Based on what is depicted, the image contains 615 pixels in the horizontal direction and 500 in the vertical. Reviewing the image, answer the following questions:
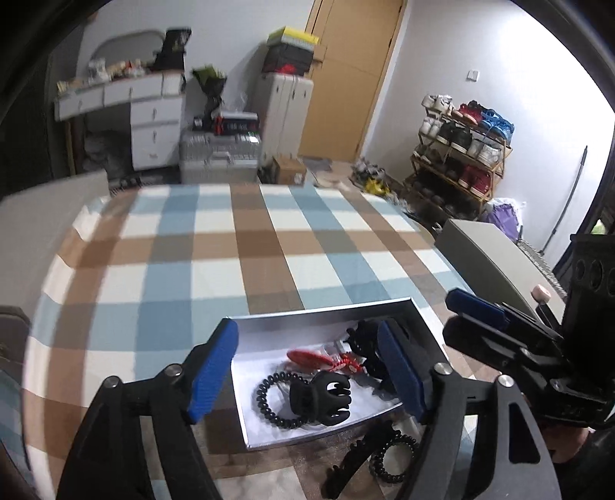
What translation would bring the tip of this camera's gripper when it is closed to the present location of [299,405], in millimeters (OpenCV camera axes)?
(-7, 79, 34)

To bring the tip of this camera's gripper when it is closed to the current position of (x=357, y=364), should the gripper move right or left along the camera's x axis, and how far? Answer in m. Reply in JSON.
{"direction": "right", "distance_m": 0.048}

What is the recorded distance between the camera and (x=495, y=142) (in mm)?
950

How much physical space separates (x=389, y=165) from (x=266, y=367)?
2278mm

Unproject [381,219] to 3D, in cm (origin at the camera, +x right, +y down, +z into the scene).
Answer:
(16.1, -9.6, 49.8)

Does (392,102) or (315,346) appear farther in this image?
(392,102)

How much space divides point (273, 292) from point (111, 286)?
0.211 metres

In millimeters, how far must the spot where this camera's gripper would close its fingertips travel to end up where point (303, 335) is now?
88

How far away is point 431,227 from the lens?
144.3 cm

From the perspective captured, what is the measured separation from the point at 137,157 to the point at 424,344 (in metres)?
1.709

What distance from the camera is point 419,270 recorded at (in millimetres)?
385

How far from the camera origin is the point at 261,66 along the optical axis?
4.488 feet

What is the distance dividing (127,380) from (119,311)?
84 mm

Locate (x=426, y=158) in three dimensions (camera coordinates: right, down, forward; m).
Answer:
(0.828, -0.732, 1.392)

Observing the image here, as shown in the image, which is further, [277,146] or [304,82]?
[277,146]

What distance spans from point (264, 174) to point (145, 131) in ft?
2.948

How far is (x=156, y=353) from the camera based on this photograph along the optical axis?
0.601ft

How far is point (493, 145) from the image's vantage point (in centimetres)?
96.7

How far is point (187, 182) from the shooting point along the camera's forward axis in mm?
1175

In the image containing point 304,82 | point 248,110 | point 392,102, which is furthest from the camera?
point 392,102

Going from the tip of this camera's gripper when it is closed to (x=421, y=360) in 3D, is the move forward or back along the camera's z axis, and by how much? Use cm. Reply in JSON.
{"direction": "back", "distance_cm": 5.1}

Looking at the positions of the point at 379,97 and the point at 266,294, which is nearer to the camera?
the point at 266,294

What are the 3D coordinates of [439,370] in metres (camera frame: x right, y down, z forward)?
(0.048, 0.039, 0.071)

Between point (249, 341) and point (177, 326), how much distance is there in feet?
0.285

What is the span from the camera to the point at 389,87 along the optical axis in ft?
5.897

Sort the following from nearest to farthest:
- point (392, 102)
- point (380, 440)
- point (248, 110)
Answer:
point (380, 440)
point (248, 110)
point (392, 102)

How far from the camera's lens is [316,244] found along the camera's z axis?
370 millimetres
